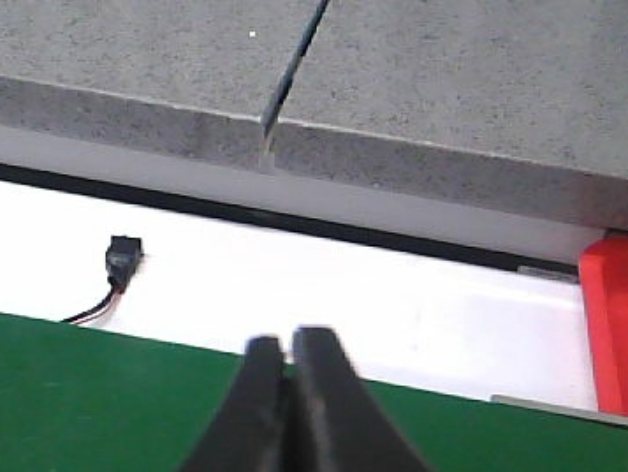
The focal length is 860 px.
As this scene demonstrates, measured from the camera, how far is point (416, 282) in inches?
22.58

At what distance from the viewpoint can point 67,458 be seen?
0.373m

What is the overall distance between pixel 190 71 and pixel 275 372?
0.495 meters

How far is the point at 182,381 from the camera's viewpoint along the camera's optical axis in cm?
40.7

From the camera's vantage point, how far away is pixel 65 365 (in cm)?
40.8

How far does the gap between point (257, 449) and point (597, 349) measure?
0.448 m

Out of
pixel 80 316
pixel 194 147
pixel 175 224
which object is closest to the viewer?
pixel 80 316

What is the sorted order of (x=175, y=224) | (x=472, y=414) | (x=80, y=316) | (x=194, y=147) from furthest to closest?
(x=175, y=224) → (x=194, y=147) → (x=80, y=316) → (x=472, y=414)

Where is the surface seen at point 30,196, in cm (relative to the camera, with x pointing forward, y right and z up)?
(61.2, -20.2, 2.8)

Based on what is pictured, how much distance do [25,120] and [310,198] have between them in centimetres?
19.9

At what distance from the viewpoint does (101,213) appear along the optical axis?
23.72 inches

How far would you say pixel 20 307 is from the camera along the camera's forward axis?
1.744 ft

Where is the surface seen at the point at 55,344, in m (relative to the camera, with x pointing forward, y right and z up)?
(0.417, -0.124, -0.051)

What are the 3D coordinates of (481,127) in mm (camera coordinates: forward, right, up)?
(544, 105, 68)

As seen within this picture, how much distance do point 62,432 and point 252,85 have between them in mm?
267

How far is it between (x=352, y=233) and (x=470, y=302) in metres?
0.092

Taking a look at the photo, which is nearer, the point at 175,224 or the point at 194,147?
the point at 194,147

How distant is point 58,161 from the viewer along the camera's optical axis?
60.8cm

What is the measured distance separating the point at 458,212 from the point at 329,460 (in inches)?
19.56

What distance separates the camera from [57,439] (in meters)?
0.379

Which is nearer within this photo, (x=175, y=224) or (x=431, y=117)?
(x=431, y=117)

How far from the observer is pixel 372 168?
0.544 metres
